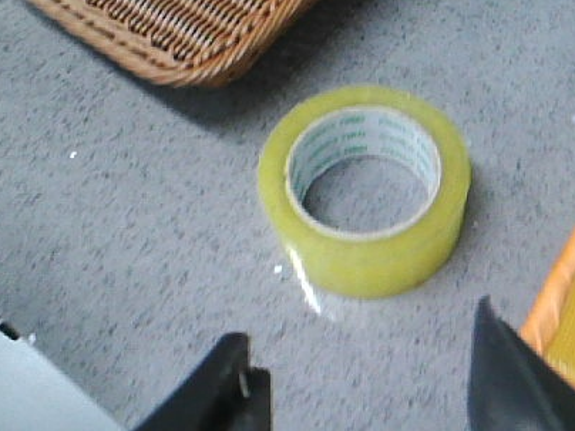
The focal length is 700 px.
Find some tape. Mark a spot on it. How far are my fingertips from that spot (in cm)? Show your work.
Where the fingertips would meet: at (369, 379), depth ≈ 11.7 cm
Tape: at (345, 124), depth ≈ 39.4 cm
Forward = object depth − fingertip depth = 39.4 − 11.7 = 27.7 cm
Right of the fingertips ≈ -0.6 cm
Down from the fingertips ≈ -6.7 cm
Distance = √(forward² + right² + down²) = √(27.7² + (-0.6)² + (-6.7)²) = 28.5 cm
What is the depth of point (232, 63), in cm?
38.9
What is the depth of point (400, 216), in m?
0.405
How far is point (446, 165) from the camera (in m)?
0.363
